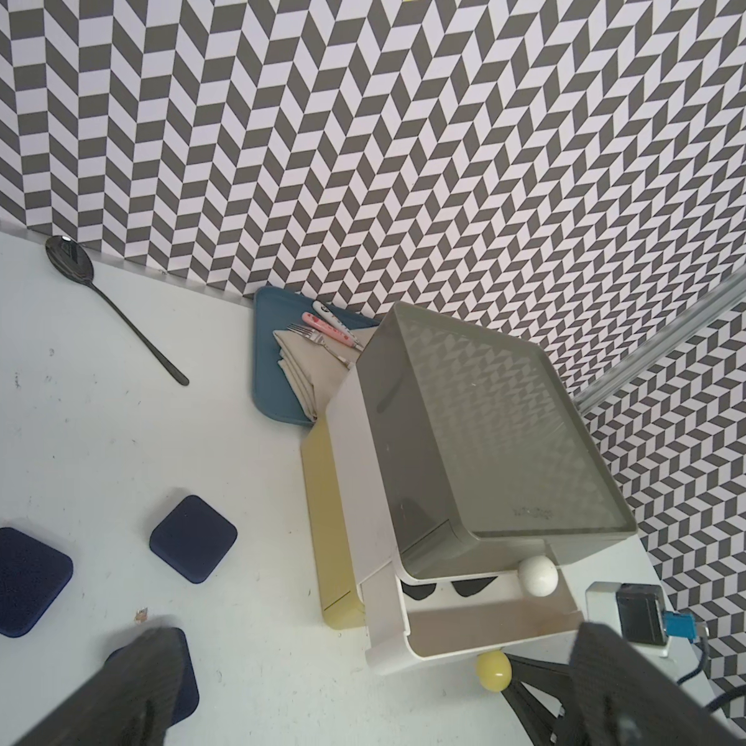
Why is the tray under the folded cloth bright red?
It isn't red; it's blue.
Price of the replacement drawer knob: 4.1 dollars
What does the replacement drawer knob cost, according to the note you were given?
The replacement drawer knob costs 4.1 dollars.
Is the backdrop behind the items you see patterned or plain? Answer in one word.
Patterned
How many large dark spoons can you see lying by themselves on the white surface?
One spoon
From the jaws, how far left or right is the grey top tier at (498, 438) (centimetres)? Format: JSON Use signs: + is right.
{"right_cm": 11.4}
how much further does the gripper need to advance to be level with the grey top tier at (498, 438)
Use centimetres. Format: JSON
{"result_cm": 22.5}
